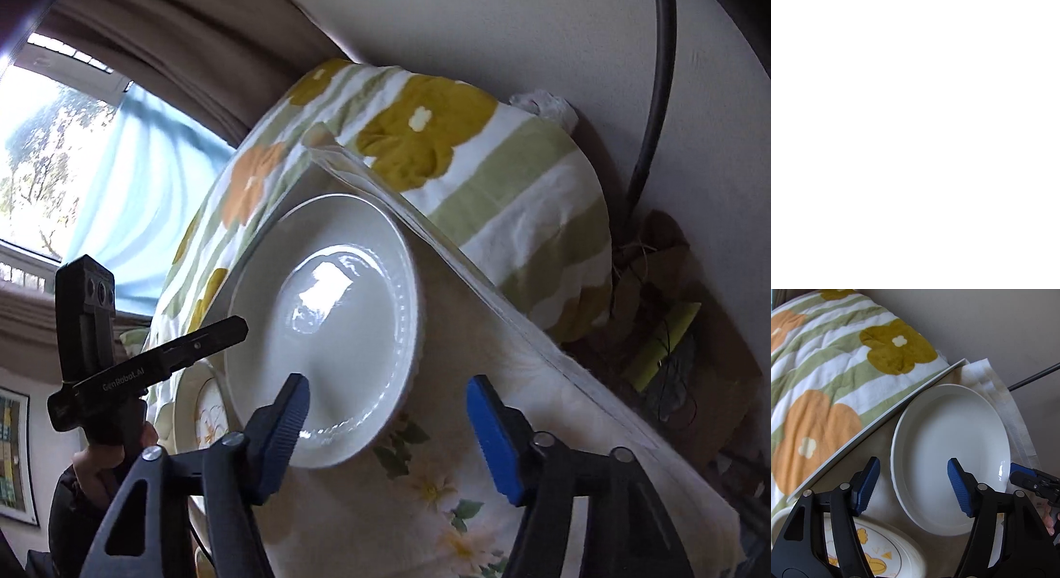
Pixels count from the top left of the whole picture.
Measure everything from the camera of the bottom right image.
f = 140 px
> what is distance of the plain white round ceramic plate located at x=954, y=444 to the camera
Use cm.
17.3 cm
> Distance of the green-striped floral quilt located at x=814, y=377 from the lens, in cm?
27.4 cm
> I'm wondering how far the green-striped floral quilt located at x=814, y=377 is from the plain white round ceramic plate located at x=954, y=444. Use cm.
37.8 cm
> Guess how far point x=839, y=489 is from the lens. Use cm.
6.9 cm
